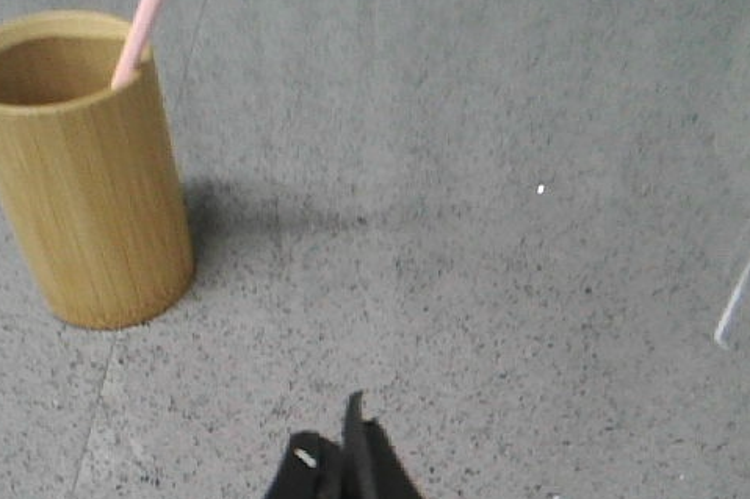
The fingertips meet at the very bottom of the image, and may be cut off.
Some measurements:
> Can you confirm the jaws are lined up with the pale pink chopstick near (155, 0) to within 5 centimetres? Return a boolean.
false
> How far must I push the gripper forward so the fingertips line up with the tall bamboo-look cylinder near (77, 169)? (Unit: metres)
0.21 metres
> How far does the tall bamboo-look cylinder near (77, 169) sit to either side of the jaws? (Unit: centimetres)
left: 10 centimetres
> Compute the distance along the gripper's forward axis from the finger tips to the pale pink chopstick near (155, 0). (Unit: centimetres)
21 centimetres
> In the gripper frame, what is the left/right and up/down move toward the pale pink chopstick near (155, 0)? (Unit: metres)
left: 0.07 metres, up: 0.07 metres
